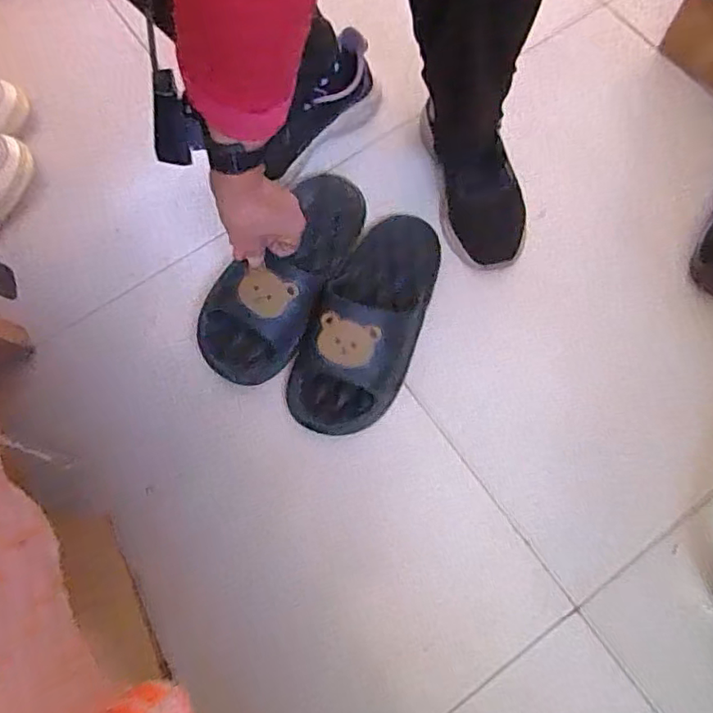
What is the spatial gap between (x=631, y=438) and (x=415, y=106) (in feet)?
1.727

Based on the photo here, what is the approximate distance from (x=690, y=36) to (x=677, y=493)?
59.7cm

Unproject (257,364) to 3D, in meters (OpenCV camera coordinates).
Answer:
(-0.112, 0.009, 0.655)

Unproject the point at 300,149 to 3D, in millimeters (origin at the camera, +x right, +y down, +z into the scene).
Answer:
(-74, -273, 764)

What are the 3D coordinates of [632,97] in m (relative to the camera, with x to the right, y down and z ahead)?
(0.403, -0.379, 0.847)

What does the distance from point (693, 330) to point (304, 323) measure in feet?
1.615

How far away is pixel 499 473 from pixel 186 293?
443 millimetres

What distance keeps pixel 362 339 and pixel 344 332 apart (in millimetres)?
21

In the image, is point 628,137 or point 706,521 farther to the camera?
point 628,137

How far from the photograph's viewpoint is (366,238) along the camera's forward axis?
0.732 metres

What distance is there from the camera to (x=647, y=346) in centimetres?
76.0

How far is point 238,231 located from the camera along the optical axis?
0.546 m

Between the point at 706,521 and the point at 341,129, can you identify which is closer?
the point at 706,521

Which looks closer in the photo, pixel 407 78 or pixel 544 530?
pixel 544 530

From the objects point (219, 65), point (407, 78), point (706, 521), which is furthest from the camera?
point (407, 78)

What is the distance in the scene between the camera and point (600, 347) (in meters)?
0.766

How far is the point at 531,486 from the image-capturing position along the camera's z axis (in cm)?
66.6

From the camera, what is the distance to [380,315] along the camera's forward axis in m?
0.662

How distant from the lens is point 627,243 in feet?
2.720

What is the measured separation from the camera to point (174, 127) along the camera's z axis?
1.511 ft

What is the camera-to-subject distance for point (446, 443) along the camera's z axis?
66.1 cm

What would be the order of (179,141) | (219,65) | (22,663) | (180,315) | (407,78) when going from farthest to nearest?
(407,78), (180,315), (179,141), (219,65), (22,663)

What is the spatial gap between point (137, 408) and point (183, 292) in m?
0.157
